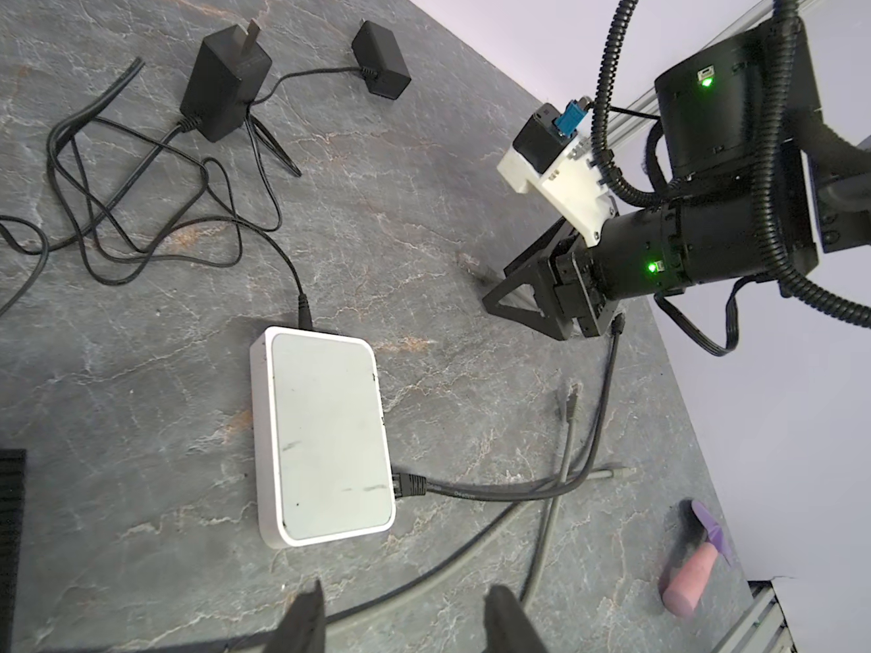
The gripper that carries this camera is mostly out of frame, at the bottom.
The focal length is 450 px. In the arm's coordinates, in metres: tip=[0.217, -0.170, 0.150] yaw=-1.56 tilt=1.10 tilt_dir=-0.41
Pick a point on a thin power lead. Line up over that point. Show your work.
Thin power lead: pixel (302, 303)
Going straight down, the gripper lands at: (188, 619)
Error right in the image ≈ 0.034 m
Error up in the image ≈ 0.161 m
Image right, in the arm's axes = (cos(yaw), sin(yaw)) = (cos(-1.56), sin(-1.56)) = (0.011, -1.000)
Image up, in the arm's axes = (-sin(yaw), cos(yaw)) = (1.000, 0.011)
Move = error right × image right + error up × image up = 0.034 × (0.011, -1.000) + 0.161 × (1.000, 0.011) = (0.161, -0.032) m
Goal = tip + move = (0.217, -0.170) + (0.161, -0.032) = (0.378, -0.202) m
Distance to move = √(0.161² + (-0.032)²) = 0.164 m
Lined up before moving (within 0.02 m)? 0.164 ≥ 0.02, so no
